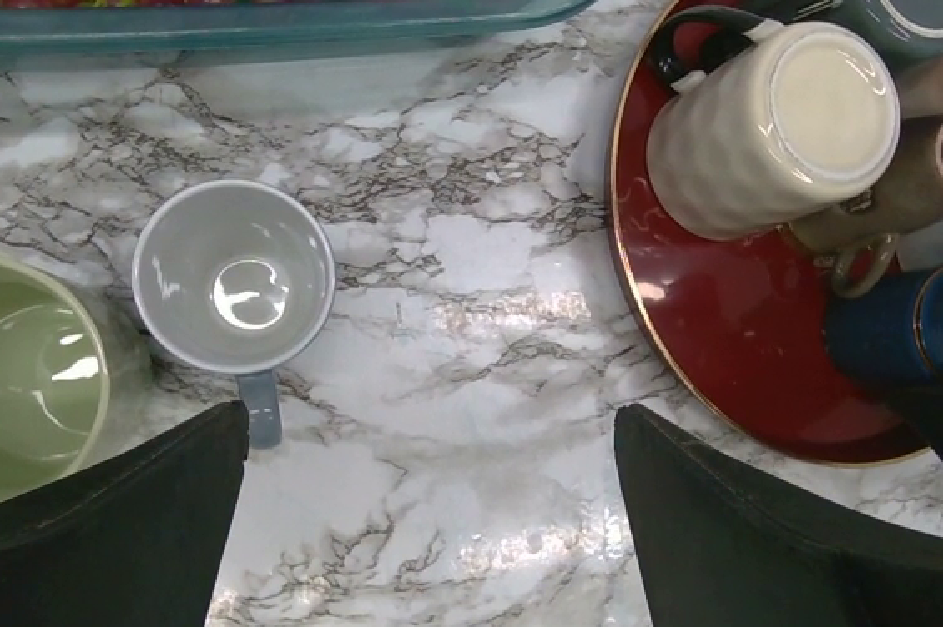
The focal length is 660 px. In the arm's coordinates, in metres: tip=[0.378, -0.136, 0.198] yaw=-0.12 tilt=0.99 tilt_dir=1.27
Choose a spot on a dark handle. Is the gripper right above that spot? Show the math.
Dark handle: at (673, 70)
Going straight down, the gripper lands at: (353, 408)
Offset right in the image ≈ 0.167 m
Offset up in the image ≈ 0.179 m
Image right, in the arm's axes = (cos(yaw), sin(yaw)) = (cos(-0.12), sin(-0.12)) = (0.993, -0.120)
Image up, in the arm's axes = (-sin(yaw), cos(yaw)) = (0.120, 0.993)
Move = offset right × image right + offset up × image up = 0.167 × (0.993, -0.120) + 0.179 × (0.120, 0.993) = (0.187, 0.158) m
New position = tip + move = (0.378, -0.136) + (0.187, 0.158) = (0.565, 0.022) m
Distance to move = √(0.187² + 0.158²) = 0.245 m
Lined up (within 0.02 m)? 0.245 ≥ 0.02, so no
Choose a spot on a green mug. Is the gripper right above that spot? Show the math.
Green mug: at (30, 364)
Going straight down, the gripper lands at: (353, 408)
Offset right in the image ≈ -0.142 m
Offset up in the image ≈ 0.021 m
Image right, in the arm's axes = (cos(yaw), sin(yaw)) = (cos(-0.12), sin(-0.12)) = (0.993, -0.120)
Image up, in the arm's axes = (-sin(yaw), cos(yaw)) = (0.120, 0.993)
Move = offset right × image right + offset up × image up = -0.142 × (0.993, -0.120) + 0.021 × (0.120, 0.993) = (-0.138, 0.038) m
New position = tip + move = (0.378, -0.136) + (-0.138, 0.038) = (0.240, -0.098) m
Distance to move = √((-0.138)² + 0.038²) = 0.143 m
Lined up (within 0.02 m)? 0.143 ≥ 0.02, so no
